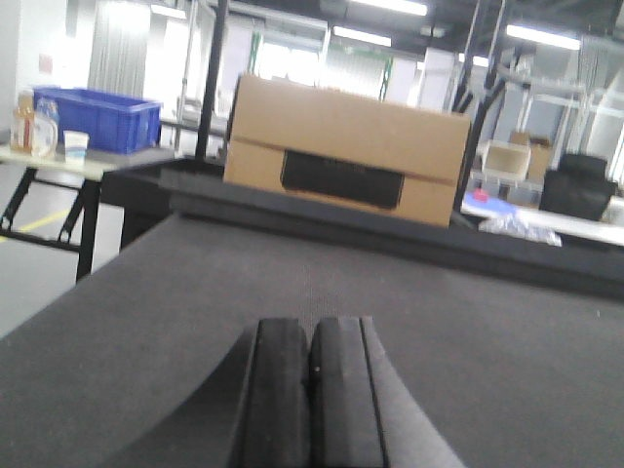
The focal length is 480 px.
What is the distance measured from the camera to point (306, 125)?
92.1 centimetres

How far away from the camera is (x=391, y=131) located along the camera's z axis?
935 millimetres

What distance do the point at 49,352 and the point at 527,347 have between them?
55.4cm

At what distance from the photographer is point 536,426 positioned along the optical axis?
0.449 m

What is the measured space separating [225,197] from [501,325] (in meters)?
0.514

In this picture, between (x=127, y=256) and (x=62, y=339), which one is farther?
(x=127, y=256)

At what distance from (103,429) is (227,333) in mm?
180

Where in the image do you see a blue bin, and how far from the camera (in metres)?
(95,118), 1.378 metres

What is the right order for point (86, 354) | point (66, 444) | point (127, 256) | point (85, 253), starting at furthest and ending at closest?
1. point (85, 253)
2. point (127, 256)
3. point (86, 354)
4. point (66, 444)

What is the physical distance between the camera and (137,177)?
3.887ft

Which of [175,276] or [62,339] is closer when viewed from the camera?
[62,339]

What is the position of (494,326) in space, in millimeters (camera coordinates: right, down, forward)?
(271, 159, 675)

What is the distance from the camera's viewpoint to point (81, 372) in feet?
1.330

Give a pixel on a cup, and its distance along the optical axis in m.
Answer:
(76, 148), 1.317 m

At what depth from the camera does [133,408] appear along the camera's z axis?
373 mm

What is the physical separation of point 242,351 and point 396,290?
26.39 inches

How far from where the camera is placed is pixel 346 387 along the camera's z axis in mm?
87

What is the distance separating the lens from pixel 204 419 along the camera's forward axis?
0.250 ft

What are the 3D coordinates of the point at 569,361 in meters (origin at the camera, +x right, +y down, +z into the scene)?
(0.337, 0.187, 0.607)
